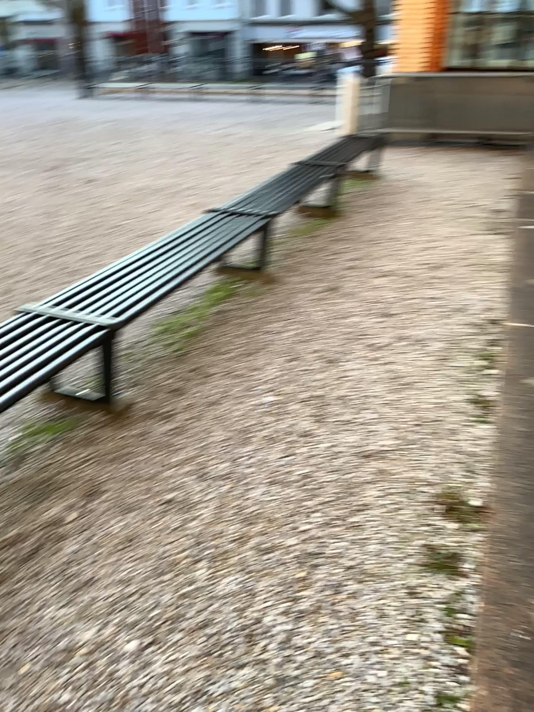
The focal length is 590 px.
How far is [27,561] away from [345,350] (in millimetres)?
1998

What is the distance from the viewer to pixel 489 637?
175cm

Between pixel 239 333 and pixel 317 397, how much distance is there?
2.80ft

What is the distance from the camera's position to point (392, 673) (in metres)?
1.66

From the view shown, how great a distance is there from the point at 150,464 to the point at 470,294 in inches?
104

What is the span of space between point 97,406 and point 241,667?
5.14 ft

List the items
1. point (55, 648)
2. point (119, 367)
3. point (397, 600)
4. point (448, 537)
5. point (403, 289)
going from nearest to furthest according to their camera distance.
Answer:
point (55, 648)
point (397, 600)
point (448, 537)
point (119, 367)
point (403, 289)

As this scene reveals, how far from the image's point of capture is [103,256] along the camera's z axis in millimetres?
4723

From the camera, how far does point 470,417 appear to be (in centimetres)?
278

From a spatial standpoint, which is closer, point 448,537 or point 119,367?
point 448,537

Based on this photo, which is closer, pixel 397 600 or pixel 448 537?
pixel 397 600

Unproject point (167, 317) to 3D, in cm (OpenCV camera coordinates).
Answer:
(-65, -20, 386)

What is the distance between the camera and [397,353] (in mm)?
3350

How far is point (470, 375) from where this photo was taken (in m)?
3.13

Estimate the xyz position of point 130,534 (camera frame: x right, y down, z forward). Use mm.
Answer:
(-486, 667, 2117)

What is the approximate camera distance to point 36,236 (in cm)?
497

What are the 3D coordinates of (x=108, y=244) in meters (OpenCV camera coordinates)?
(-1.30, -0.86, 4.87)

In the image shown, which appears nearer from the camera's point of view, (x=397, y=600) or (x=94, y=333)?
(x=397, y=600)

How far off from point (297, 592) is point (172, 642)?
41 cm

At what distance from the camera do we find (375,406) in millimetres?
2865

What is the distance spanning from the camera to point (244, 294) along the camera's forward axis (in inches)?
164

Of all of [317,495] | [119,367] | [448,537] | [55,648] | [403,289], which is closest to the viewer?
[55,648]

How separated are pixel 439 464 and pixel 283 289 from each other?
2074mm
